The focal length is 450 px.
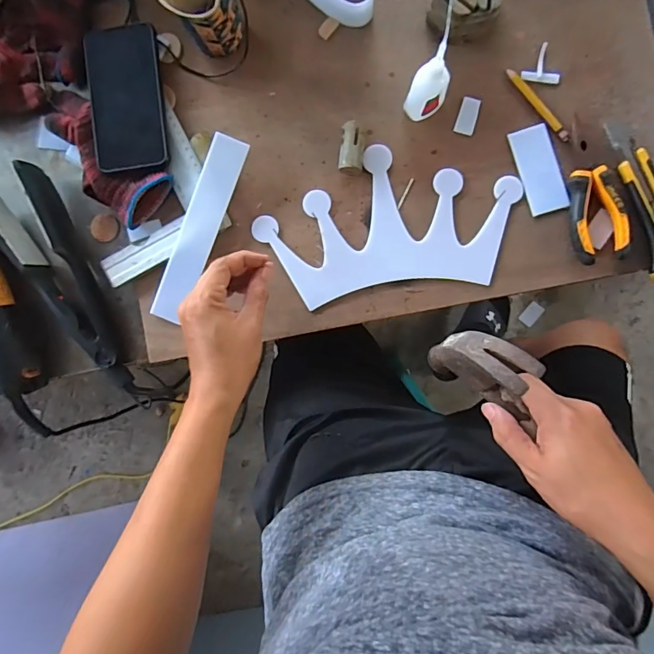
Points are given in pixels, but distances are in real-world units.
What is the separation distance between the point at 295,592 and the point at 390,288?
1.003 ft

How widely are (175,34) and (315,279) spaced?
325 millimetres

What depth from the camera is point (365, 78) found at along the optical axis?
49.4cm

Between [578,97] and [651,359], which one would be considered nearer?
[578,97]

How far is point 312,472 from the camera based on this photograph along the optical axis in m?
0.49

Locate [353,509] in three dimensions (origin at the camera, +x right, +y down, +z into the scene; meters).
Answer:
(0.024, 0.170, 0.438)

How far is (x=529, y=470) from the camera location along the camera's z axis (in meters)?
0.38

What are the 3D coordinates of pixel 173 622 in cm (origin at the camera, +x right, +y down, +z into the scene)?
(-11.8, 22.4, 35.4)

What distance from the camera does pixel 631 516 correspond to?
13.13 inches

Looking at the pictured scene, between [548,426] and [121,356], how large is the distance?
44.3 centimetres

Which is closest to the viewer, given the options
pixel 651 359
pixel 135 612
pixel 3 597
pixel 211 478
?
pixel 135 612

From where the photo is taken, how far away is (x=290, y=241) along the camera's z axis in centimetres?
49.7

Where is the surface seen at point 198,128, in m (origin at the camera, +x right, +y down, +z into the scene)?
(-0.146, -0.225, 0.496)

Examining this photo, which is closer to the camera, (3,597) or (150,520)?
(150,520)

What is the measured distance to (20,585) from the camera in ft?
3.62

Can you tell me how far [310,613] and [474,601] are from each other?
0.412 ft

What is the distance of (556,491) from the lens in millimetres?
363

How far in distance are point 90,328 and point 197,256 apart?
149 millimetres

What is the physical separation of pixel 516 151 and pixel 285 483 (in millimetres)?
435

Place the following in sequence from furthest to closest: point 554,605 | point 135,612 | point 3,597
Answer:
point 3,597
point 135,612
point 554,605

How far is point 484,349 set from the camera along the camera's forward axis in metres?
0.38

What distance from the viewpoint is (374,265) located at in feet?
1.62

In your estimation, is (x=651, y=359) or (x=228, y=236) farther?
(x=651, y=359)
